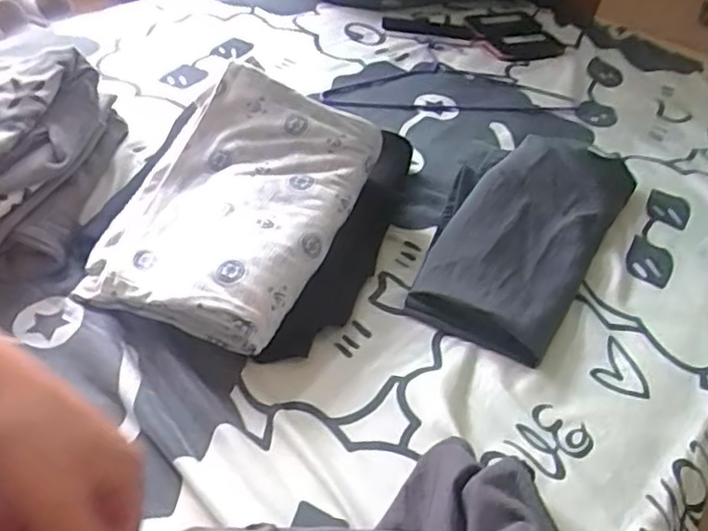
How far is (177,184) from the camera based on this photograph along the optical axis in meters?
0.682

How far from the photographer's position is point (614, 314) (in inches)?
26.81

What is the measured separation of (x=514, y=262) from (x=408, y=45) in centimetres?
52.8

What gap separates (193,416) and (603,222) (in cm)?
48.7

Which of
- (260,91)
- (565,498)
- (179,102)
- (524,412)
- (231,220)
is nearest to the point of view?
(565,498)

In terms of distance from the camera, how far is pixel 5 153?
2.222 feet

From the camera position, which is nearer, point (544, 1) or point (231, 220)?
point (231, 220)

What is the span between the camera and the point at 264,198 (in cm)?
65.9

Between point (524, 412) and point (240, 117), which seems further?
point (240, 117)

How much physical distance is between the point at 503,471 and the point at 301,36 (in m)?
0.793

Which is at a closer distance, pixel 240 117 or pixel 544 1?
pixel 240 117

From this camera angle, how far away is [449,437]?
1.780ft

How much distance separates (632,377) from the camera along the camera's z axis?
624 millimetres

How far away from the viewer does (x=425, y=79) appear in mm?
1014

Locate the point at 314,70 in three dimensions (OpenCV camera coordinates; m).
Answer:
(-0.058, -0.285, 1.013)

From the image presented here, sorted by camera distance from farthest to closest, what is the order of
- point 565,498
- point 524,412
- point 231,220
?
1. point 231,220
2. point 524,412
3. point 565,498

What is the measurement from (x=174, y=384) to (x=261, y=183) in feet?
0.684

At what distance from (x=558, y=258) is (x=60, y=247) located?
1.633 ft

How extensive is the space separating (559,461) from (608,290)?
0.225 m

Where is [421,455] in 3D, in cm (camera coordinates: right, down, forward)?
(5.3, 14.8, 54.3)

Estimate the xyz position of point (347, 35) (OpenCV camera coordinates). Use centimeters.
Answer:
(-1.0, -36.6, 110.5)

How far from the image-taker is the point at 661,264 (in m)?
0.754

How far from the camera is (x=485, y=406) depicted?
584 millimetres
